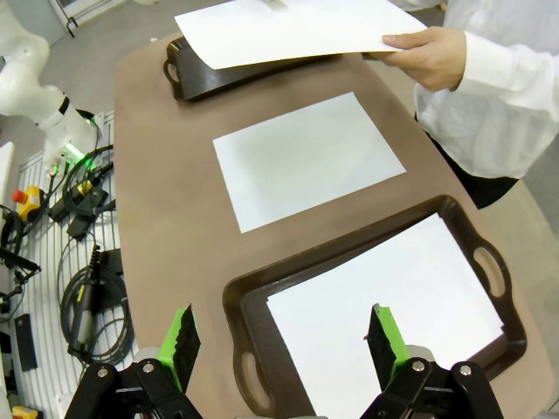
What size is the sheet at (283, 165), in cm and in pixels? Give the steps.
Real size ≈ 29.5 cm
Edges: (227, 186), (379, 131)
Size in the image = sqrt((379 - 227)^2 + (186 - 131)^2) = 162 px
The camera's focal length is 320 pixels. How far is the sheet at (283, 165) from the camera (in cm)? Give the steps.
Depth = focal length * real size / size in the image = 320 * 29.5 / 162 = 58.3 cm
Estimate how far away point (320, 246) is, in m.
0.451
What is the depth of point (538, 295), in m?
1.150
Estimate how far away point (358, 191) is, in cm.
50.5
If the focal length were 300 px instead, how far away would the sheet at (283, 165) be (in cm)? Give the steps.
Depth = focal length * real size / size in the image = 300 * 29.5 / 162 = 54.6 cm
